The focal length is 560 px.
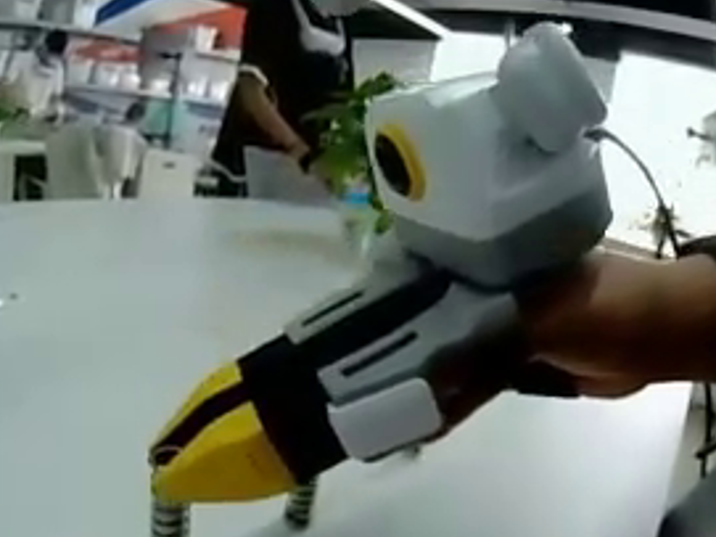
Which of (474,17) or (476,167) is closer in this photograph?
(476,167)

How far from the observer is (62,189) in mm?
2650

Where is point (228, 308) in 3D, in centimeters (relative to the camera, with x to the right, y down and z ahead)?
(-14.3, 4.3, 60.7)

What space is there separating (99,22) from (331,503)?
211.77 inches

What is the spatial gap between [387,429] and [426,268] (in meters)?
0.072

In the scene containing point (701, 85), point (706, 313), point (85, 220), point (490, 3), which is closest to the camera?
point (706, 313)

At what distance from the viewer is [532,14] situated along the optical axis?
5016 millimetres

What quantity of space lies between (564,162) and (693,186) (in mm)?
4122

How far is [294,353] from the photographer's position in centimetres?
20.7

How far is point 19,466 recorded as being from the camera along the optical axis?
26.0cm

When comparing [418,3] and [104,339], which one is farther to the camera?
[418,3]

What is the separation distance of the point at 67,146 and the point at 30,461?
2.789 m

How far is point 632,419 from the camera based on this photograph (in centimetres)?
49.0

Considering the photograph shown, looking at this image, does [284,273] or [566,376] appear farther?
[284,273]

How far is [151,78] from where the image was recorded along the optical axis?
163.56 inches

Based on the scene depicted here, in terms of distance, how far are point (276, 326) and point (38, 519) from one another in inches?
14.51

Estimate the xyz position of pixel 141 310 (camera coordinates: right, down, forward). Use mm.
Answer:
(-225, 41, 549)

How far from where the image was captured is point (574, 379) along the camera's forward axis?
0.692ft

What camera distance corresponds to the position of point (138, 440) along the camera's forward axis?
320 millimetres

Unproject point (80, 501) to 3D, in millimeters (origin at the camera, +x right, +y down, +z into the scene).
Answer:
(-147, 120, 250)

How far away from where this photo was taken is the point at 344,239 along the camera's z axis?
110.4cm

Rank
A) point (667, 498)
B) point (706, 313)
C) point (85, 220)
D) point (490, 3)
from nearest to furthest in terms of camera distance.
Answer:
point (706, 313)
point (667, 498)
point (85, 220)
point (490, 3)

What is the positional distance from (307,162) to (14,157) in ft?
6.562
